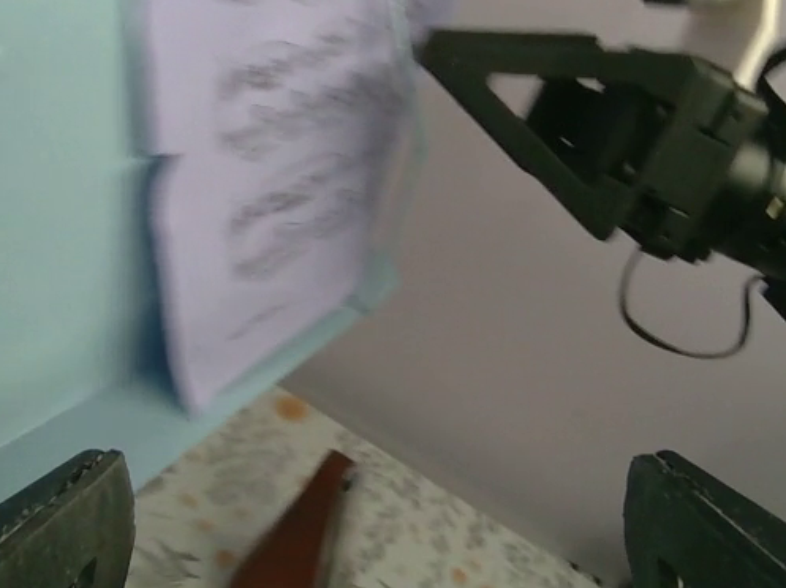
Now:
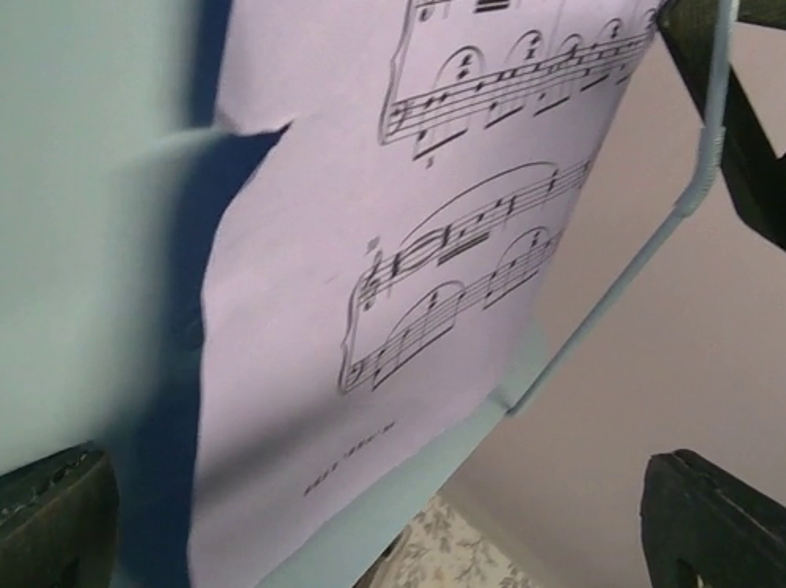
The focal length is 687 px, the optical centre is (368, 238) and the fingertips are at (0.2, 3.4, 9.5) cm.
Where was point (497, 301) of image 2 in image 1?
[327, 234]
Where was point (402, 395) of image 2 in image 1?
[281, 290]
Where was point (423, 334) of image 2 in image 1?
[281, 252]
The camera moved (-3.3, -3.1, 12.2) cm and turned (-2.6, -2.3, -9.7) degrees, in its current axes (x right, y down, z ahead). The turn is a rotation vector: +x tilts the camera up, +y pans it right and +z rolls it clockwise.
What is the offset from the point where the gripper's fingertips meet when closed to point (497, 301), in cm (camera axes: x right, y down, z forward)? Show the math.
In image 1: (327, 234)
Lens distortion: small
Without the rotation = (327, 234) rotated by (2.6, 2.3, 9.7) degrees = (358, 198)
Shift in x = 358 - 497 = -139 px
Pixels from centre = 358 - 368 = -10 px
Depth = (focal length * move right - pixels from centre * move ahead) / shift = (687 * (-3.3) - (-10) * 12.2) / (-139) = (-2267.1 - (-122)) / (-139) = -2145.1 / (-139) = 15.4 cm
Right of the camera = (x - centre x) * depth / focal length = (497 - 368) * 15.4 / 687 = 2.9 cm
Down from the camera = (y - centre y) * depth / focal length = (301 - 238) * 15.4 / 687 = 1.4 cm
From the fingertips = (right, down, depth) - fingertips = (2.9, 1.4, 15.4) - (0.2, 3.4, 9.5) = (2.7, -2.0, 5.9) cm
Would the fingertips close on that exact spot? no
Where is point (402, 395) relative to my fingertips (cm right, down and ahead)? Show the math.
In image 1: (281, 290)
Lens distortion: small
Without the rotation = (281, 290) rotated by (2.6, 2.3, 9.7) degrees = (304, 246)
Shift in y = 246 - 395 = -149 px
Pixels from centre = 246 - 238 = 8 px
Depth = (focal length * move down - pixels from centre * move ahead) / shift = (687 * (-3.1) - 8 * 12.2) / (-149) = (-2129.7 - 97.6) / (-149) = -2227.3 / (-149) = 14.9 cm
Right of the camera = (x - centre x) * depth / focal length = (402 - 368) * 14.9 / 687 = 0.7 cm
Down from the camera = (y - centre y) * depth / focal length = (395 - 238) * 14.9 / 687 = 3.4 cm
From the fingertips = (right, down, depth) - fingertips = (0.7, 3.4, 14.9) - (0.2, 3.4, 9.5) = (0.5, 0.0, 5.4) cm
Would the fingertips close on that exact spot? no
